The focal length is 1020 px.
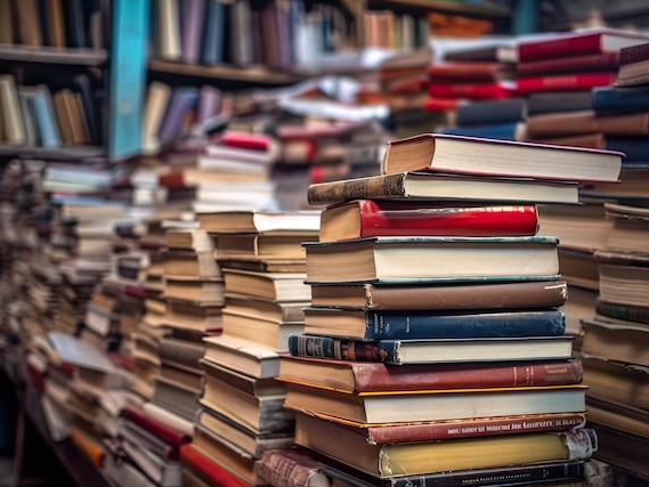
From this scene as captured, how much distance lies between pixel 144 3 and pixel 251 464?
126 inches

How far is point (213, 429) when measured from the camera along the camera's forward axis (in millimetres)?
1444

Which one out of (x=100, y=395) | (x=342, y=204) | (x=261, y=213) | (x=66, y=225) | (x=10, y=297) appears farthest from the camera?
(x=10, y=297)

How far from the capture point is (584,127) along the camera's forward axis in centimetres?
149

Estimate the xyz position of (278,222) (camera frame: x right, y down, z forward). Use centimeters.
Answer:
(-6, -3, 142)

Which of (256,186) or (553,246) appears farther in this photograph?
(256,186)

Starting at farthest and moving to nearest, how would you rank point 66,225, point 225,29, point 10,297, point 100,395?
point 225,29 > point 10,297 > point 66,225 > point 100,395

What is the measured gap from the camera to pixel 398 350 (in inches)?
41.3

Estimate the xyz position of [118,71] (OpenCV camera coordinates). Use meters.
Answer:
(-0.85, -0.71, 4.16)

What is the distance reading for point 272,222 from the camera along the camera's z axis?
4.65ft

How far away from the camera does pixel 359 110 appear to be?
3.21 metres

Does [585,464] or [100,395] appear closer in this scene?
[585,464]

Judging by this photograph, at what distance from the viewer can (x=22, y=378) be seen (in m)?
3.13

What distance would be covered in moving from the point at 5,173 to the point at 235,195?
88.5 inches

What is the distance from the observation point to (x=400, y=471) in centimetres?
105

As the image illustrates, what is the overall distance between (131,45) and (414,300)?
10.9ft

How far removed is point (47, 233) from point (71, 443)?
100 centimetres

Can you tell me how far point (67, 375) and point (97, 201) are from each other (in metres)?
0.63

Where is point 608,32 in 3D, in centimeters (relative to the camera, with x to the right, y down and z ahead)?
(47, -35, 169)

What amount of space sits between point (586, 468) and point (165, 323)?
820 mm

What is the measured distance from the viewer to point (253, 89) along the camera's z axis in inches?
186

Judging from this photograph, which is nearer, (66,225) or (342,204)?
(342,204)

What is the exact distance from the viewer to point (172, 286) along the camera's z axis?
1.72m
